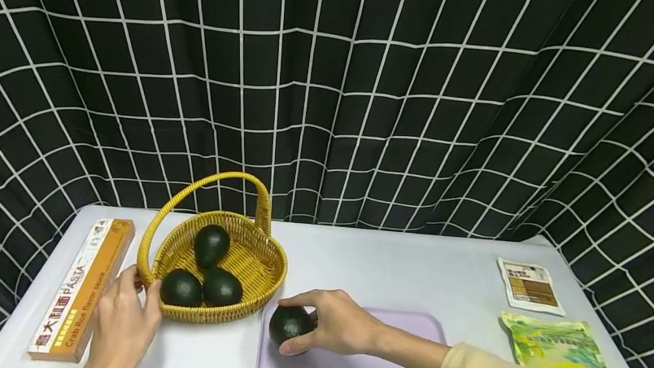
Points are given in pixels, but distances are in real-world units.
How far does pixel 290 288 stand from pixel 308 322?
0.528ft

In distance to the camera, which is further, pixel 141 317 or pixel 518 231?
pixel 518 231

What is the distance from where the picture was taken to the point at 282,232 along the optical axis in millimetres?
793

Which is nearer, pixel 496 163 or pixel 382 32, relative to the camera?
pixel 382 32

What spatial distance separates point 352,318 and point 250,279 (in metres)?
0.265

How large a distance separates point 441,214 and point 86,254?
684 millimetres

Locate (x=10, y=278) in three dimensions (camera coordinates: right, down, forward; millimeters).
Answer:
(-534, 177, 601)

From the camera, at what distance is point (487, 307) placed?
704mm

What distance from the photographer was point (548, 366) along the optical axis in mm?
600

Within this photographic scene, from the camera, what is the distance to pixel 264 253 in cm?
69.7

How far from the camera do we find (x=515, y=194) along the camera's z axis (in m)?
0.763

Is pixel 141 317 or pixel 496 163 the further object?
pixel 496 163

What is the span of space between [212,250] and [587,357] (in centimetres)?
62.7

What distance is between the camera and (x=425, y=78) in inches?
22.57

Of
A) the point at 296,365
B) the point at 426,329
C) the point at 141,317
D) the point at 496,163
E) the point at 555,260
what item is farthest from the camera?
the point at 555,260

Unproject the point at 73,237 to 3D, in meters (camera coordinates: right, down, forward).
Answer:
(-0.474, 0.112, 0.679)

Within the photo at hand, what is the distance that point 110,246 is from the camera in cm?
64.7

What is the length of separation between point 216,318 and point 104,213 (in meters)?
0.350

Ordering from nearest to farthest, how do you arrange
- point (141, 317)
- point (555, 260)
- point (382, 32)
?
point (141, 317), point (382, 32), point (555, 260)

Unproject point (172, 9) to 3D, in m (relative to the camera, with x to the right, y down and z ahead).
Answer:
(-0.197, -0.245, 0.484)

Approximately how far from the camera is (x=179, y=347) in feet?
1.838

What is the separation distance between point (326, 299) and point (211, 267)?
253mm

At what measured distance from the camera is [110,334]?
42.0 centimetres
